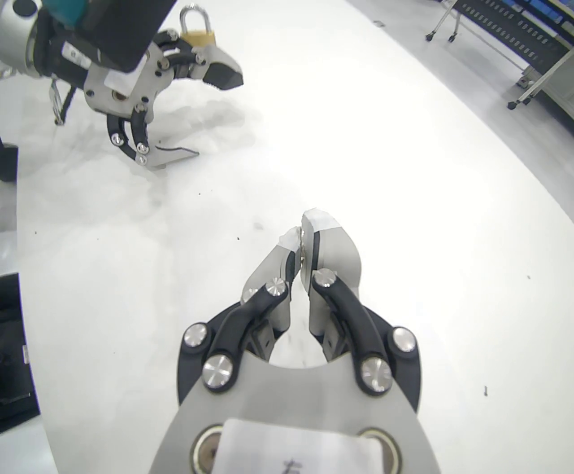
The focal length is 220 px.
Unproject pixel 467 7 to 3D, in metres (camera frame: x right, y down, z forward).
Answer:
(1.639, -1.959, 1.686)

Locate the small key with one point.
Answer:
(302,260)

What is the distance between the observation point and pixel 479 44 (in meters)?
2.335

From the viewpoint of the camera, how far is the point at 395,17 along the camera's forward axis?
228.8 centimetres

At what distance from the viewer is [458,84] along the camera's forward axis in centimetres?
174.8

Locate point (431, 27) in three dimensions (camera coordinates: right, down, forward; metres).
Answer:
(1.706, -2.314, 2.314)

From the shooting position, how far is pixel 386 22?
217.7cm

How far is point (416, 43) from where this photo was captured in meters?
2.015

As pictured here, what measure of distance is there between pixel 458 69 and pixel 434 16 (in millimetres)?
1481

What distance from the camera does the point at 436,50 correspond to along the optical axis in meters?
2.005

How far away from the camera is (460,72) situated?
6.083 ft

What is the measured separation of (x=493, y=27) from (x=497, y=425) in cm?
281.2

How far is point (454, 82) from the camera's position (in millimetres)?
1746
